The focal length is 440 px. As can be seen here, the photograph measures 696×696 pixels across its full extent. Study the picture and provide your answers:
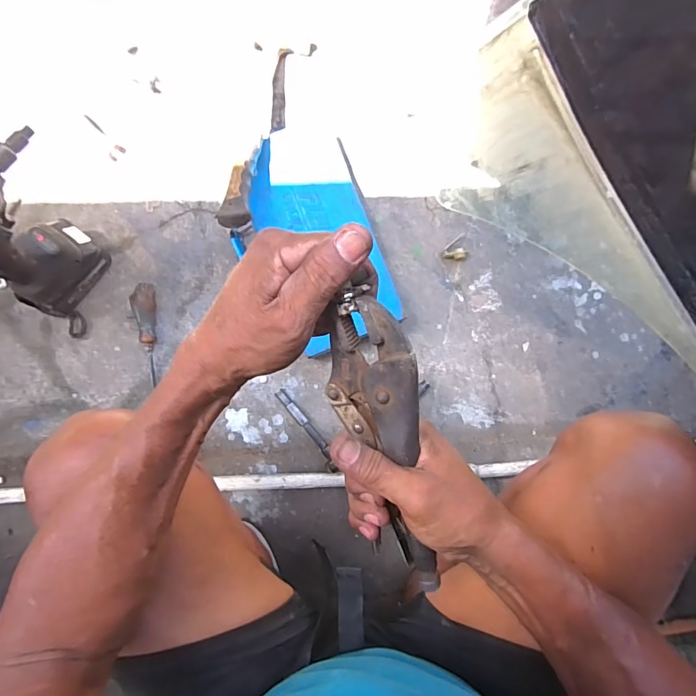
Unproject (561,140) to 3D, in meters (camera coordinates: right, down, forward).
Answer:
(0.181, -0.173, 0.393)

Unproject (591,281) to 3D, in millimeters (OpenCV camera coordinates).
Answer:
(373, -97, 692)

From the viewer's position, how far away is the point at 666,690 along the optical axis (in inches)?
10.78

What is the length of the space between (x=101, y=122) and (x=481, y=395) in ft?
2.202

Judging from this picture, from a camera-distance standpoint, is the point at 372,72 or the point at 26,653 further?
the point at 372,72

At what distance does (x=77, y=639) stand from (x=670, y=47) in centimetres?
54.1

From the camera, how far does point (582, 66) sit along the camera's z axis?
35.6cm

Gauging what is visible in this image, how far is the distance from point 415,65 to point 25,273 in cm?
59.8

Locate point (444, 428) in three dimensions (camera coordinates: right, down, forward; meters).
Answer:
(0.147, 0.127, 0.669)

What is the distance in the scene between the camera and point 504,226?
2.282 feet

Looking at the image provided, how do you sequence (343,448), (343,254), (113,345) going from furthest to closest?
(113,345) > (343,448) > (343,254)

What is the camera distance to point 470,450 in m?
0.667

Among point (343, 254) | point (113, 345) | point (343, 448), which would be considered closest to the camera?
point (343, 254)

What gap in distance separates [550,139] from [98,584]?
0.483 meters

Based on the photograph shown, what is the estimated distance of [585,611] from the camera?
278mm

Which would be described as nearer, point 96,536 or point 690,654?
point 96,536

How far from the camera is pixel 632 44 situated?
1.070 feet

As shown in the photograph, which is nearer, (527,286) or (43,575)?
(43,575)

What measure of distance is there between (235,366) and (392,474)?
0.117m

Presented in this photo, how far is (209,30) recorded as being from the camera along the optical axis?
2.231ft

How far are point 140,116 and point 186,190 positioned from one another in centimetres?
11.0

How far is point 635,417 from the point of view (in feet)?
1.152

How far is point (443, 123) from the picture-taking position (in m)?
0.683
